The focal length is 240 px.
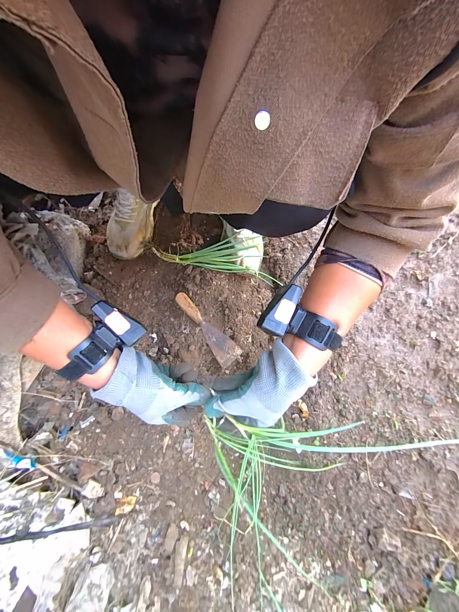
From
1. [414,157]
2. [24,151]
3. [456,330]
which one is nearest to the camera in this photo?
[24,151]

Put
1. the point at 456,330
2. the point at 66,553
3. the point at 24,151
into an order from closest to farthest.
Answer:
1. the point at 24,151
2. the point at 66,553
3. the point at 456,330

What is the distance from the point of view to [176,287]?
571 millimetres

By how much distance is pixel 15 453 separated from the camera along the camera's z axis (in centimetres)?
38.6

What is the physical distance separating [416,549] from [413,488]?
0.104 metres

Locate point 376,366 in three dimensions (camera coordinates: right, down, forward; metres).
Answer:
(0.355, 0.146, 0.579)

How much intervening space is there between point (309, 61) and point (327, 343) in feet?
0.811

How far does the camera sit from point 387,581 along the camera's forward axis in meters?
0.470

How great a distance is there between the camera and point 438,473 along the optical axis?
1.712 ft

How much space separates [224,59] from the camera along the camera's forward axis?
0.374ft

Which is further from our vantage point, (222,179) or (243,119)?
(222,179)

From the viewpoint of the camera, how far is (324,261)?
30.8 centimetres

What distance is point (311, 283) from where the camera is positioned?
31.1 cm

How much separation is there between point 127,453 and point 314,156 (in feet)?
1.905

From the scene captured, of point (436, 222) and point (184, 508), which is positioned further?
point (184, 508)

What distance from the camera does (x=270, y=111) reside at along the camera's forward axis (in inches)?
4.96

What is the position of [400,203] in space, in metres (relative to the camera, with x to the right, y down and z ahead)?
(0.165, -0.098, 0.231)

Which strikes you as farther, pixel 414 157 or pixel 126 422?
pixel 126 422

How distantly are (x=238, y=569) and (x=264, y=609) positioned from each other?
0.264 feet

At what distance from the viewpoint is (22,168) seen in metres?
0.160

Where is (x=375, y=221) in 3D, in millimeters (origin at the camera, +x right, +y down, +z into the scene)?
(159, -92, 261)

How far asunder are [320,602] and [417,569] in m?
0.200

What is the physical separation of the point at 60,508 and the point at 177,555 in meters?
0.229
